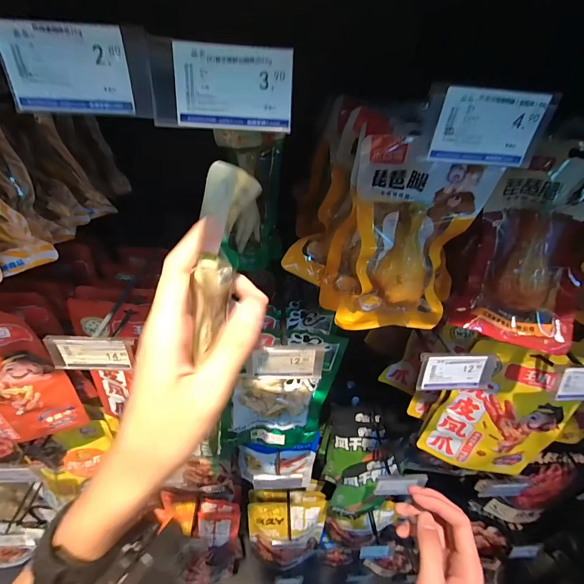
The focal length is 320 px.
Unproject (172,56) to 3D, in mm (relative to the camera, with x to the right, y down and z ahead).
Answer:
(-65, -129, 175)

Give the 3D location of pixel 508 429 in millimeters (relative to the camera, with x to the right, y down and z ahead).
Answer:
(315, 201, 467)

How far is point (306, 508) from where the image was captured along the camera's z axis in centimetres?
83.6

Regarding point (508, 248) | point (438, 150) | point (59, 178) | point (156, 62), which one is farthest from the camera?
point (59, 178)

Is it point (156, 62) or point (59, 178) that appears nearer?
point (156, 62)

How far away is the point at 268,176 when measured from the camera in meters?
0.39

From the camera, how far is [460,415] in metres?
0.49

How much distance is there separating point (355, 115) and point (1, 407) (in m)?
0.59

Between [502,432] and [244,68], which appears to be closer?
[244,68]

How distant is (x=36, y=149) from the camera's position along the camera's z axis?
1.281 ft

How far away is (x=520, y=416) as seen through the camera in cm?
45.1

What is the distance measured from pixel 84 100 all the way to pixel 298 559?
3.708 feet

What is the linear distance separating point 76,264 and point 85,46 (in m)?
0.44

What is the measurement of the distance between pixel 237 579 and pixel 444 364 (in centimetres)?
127.9

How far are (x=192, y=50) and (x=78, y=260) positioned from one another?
46.9 centimetres

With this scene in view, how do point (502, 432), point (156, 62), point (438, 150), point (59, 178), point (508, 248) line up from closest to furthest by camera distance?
point (156, 62)
point (438, 150)
point (508, 248)
point (59, 178)
point (502, 432)

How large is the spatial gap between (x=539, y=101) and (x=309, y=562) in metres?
1.47

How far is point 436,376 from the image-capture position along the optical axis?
0.35 meters

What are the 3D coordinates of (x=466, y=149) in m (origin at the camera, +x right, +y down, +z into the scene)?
(0.113, -0.092, 0.207)

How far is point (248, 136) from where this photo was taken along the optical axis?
13.90 inches

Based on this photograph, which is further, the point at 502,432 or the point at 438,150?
the point at 502,432

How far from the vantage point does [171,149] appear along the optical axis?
543 millimetres

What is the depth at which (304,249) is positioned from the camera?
390mm
